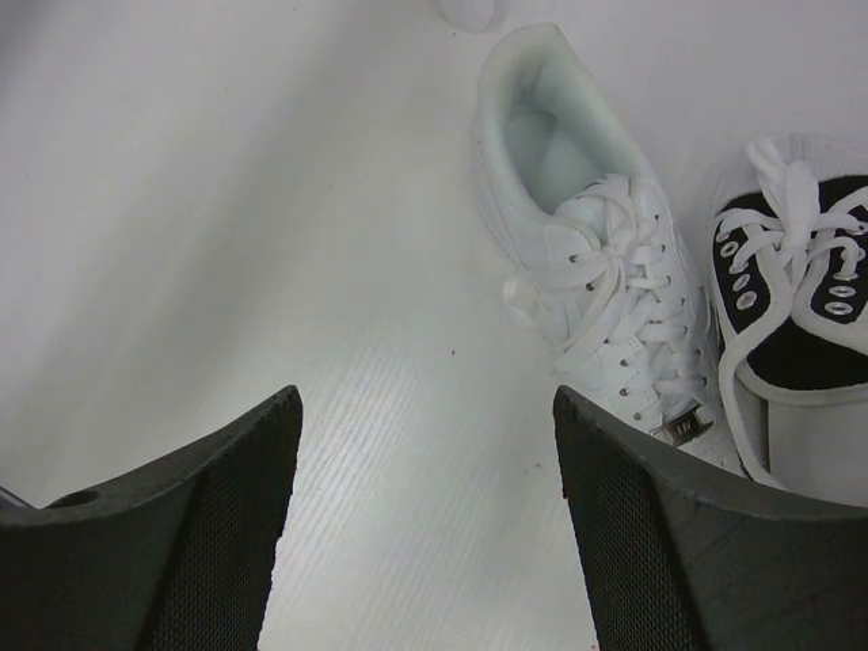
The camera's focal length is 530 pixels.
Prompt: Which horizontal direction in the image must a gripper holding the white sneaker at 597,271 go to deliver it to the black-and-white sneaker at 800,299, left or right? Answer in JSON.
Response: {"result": "right"}

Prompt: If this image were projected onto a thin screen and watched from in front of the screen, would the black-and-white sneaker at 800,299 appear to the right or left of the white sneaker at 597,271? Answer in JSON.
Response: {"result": "right"}

